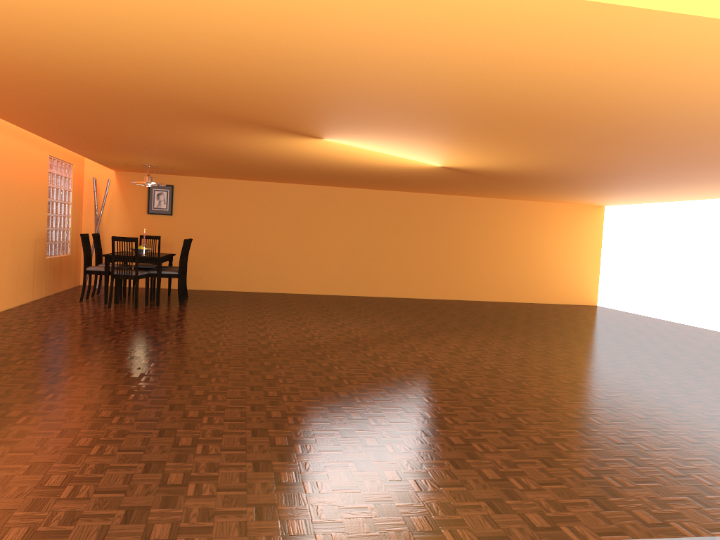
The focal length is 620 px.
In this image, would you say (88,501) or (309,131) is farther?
(309,131)

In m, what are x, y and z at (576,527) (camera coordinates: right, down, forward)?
(0.74, 0.88, 2.13)

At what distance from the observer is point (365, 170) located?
7167mm

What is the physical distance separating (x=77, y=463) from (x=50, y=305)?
500 centimetres

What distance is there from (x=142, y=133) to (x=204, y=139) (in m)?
0.51

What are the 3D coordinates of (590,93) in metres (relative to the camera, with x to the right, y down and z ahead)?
(1.13, -0.86, 3.05)

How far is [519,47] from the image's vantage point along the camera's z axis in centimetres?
241

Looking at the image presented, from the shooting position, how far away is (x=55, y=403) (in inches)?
127

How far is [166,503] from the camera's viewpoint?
2138 millimetres

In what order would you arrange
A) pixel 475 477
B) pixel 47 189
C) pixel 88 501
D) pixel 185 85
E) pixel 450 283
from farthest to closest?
1. pixel 450 283
2. pixel 47 189
3. pixel 185 85
4. pixel 475 477
5. pixel 88 501

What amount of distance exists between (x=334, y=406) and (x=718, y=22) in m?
2.49

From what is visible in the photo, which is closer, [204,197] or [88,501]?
[88,501]

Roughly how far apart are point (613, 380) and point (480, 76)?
2.77 m

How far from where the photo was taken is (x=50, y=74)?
332cm

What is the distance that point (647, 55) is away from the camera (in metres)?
2.42

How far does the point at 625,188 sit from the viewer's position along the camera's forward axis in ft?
24.8

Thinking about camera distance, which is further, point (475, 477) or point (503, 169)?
point (503, 169)

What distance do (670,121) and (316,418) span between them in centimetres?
262

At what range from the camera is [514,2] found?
197 cm

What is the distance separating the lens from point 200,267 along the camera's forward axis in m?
9.53

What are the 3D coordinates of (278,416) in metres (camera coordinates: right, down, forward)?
(-0.42, 0.76, 3.22)

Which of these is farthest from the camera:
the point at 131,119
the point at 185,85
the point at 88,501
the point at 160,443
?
the point at 131,119

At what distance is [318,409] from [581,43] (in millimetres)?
2191
